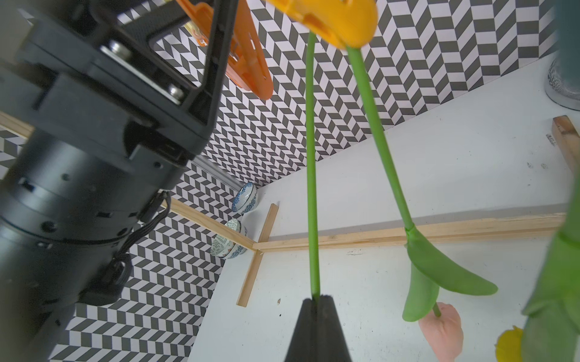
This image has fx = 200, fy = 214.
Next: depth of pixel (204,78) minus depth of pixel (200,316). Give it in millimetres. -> -512
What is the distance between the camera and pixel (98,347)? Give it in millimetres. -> 456
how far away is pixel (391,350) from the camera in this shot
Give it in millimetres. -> 262
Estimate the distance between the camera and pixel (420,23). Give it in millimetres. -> 336
